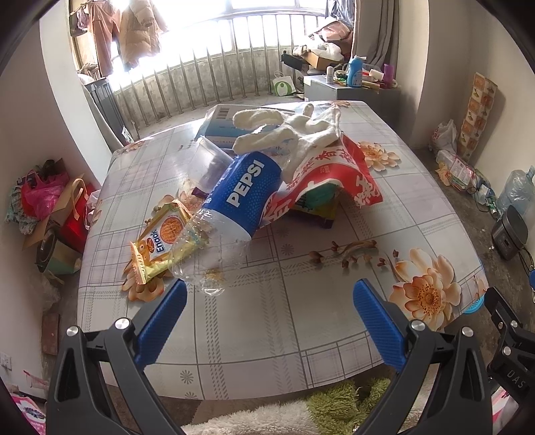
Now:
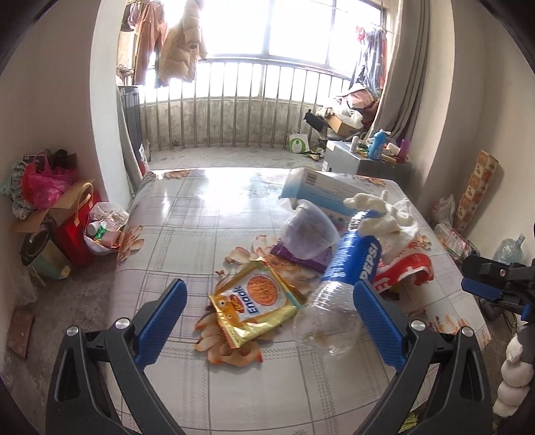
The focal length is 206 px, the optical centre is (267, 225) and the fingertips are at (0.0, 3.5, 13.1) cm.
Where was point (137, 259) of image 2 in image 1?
[96, 227]
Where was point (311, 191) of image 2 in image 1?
[220, 125]
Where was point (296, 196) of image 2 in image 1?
[204, 134]
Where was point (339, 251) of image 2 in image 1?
[221, 177]
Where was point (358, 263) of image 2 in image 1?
[229, 185]
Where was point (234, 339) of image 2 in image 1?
[143, 277]
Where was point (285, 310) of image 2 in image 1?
[186, 246]
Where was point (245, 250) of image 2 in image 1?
[171, 196]
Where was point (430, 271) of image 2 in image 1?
[364, 188]
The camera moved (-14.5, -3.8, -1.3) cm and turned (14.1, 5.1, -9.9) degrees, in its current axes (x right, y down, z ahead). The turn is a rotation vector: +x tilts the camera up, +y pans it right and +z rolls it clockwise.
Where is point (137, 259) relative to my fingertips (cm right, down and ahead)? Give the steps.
Same point in image 1: (96, 227)
Lens distortion: too large to triangulate
Estimated depth ~ 26.4 cm
Right of the camera ~ -19.5 cm
Down from the camera ~ 5.1 cm
Offset = (right, down, depth) - fingertips = (-19.5, 5.1, 26.4) - (0.0, 3.5, 13.1) = (-19.5, 1.6, 13.3) cm
Between the fingers? no
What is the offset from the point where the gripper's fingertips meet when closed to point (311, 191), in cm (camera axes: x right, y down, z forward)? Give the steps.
Same point in image 1: (220, 125)
Lens distortion: large, but it has little effect on this depth
Corrected for the turn = (220, 125) rotated by (-14.1, -5.1, 9.9) degrees = (218, 173)
Shift in x = 218 - 311 = -93 px
Pixels from centre = 218 - 267 = -49 px
Depth = (focal length * move right - pixels from centre * move ahead) / shift = (206 * (-14.5) - (-49) * (-1.3)) / (-93) = (-2987 - 63.7) / (-93) = -3050.7 / (-93) = 32.8 cm
Right of the camera ~ 7.2 cm
Down from the camera ~ -5.5 cm
Offset = (right, down, depth) - fingertips = (7.2, -5.5, 32.8) - (0.0, 3.5, 13.1) = (7.2, -9.0, 19.7) cm
Between the fingers? no
